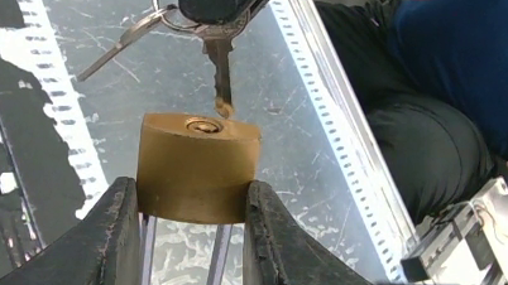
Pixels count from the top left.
the brass padlock span across: 3.0 cm
